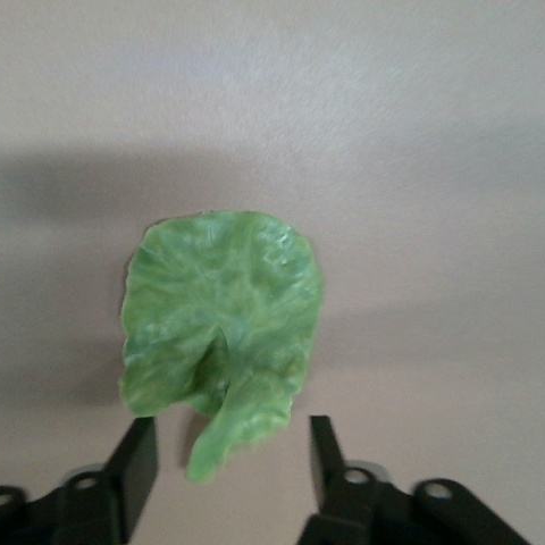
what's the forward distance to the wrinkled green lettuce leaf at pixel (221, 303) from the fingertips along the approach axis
Approximately 36 millimeters
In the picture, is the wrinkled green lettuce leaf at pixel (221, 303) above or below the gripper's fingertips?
Above
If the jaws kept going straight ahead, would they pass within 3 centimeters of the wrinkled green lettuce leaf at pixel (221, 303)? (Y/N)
N
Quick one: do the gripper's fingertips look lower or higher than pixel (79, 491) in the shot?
Higher
